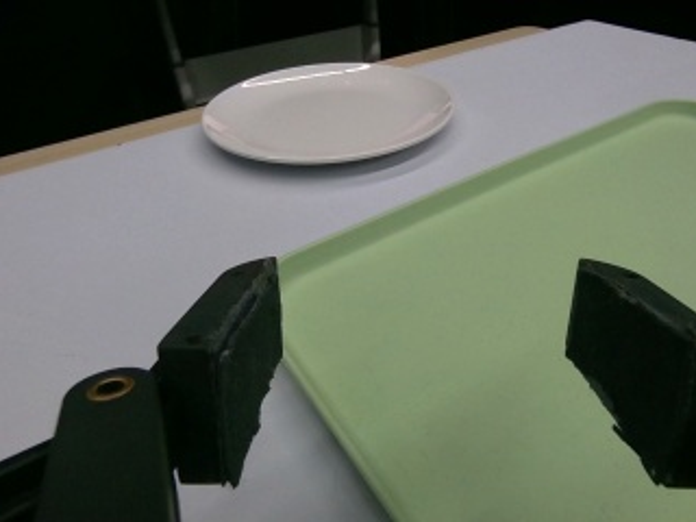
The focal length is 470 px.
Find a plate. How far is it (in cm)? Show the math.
Pixel: (329, 107)
Opposite edges: (203, 114), (451, 114)
Span in pixels = 451 - 203 = 248 px
True span ≈ 20.6 cm
Distance from the camera = focal length · true span / span in pixels = 470 · 20.6 / 248 = 39.0 cm
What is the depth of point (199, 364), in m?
0.067
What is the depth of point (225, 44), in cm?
163.5
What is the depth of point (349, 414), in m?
0.186
